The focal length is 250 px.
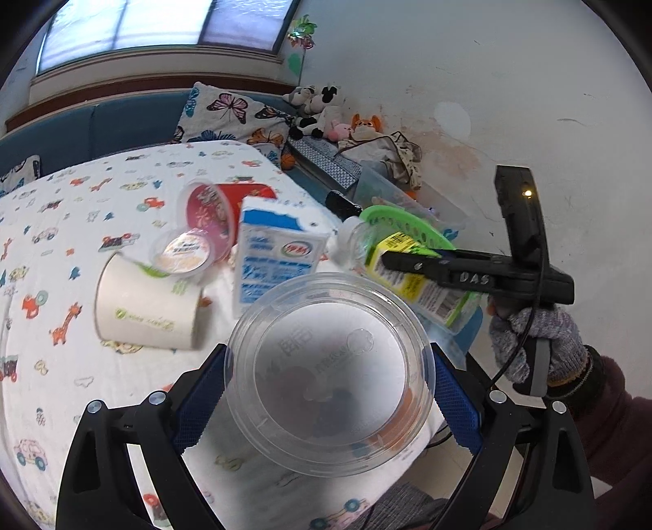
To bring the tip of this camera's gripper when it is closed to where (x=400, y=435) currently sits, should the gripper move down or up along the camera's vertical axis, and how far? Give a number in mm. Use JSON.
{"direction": "down", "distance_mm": 35}

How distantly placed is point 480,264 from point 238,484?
236 mm

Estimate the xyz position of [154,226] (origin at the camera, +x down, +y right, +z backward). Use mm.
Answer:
(-66, -222, -266)

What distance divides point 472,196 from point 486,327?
58.8 cm

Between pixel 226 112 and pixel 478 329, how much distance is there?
1467 mm

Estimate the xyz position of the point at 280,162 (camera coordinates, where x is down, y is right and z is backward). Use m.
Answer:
(-0.596, -0.231, -1.186)

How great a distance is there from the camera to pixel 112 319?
0.426 feet

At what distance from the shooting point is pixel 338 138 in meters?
1.146

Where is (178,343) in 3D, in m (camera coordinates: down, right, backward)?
(0.049, -0.110, -0.160)

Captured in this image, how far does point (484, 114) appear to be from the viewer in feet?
2.319

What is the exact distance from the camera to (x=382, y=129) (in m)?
1.100

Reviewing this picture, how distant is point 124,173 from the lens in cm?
31.9

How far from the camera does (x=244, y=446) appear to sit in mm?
149

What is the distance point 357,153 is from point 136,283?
3.681 ft

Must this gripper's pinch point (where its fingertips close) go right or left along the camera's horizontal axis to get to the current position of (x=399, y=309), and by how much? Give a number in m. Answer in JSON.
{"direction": "right", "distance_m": 0.033}

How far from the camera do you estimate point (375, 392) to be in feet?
0.323

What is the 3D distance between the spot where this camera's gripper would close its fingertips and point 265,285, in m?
0.090

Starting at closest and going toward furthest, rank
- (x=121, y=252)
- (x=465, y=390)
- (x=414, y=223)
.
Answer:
1. (x=465, y=390)
2. (x=121, y=252)
3. (x=414, y=223)

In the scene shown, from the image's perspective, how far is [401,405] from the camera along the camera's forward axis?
0.097m

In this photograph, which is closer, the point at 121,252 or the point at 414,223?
the point at 121,252

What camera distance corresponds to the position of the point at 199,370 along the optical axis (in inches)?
3.41

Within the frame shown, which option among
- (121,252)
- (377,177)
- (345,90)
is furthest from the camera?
(345,90)

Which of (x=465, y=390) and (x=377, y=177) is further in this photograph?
(x=377, y=177)

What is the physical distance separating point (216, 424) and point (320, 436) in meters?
0.109

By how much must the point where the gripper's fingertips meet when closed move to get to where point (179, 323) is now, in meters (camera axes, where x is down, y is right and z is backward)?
(-0.002, -0.102, -0.024)

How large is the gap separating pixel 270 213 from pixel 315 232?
0.035m

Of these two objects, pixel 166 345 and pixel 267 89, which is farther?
pixel 267 89
